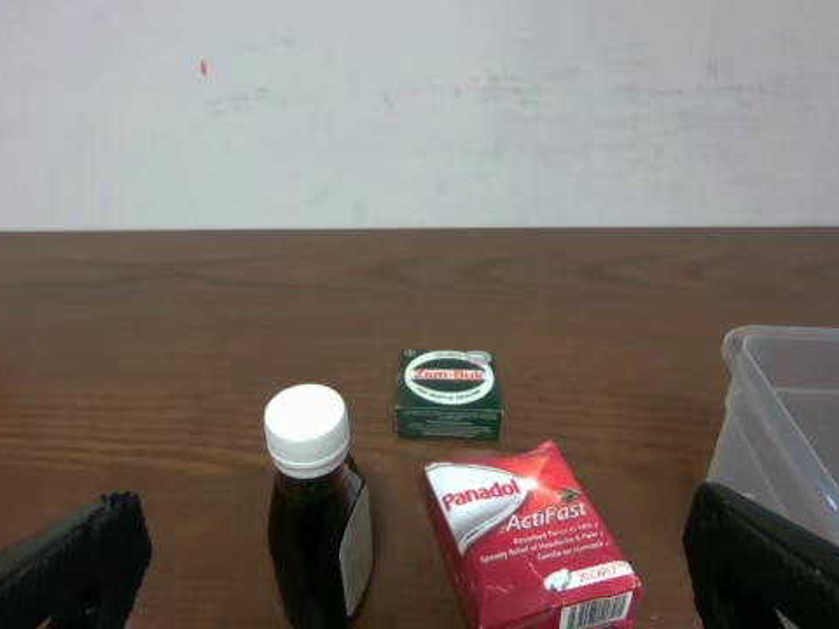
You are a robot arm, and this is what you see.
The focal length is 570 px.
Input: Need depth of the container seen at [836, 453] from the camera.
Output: Roughly 28.7 centimeters
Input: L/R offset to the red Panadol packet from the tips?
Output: 5.8 centimeters right
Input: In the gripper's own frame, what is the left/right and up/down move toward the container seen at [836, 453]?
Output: 22.2 centimeters right, then 11.7 centimeters down
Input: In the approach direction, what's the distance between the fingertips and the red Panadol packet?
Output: Roughly 8.8 centimeters
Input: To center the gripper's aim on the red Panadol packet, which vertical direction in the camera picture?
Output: Down
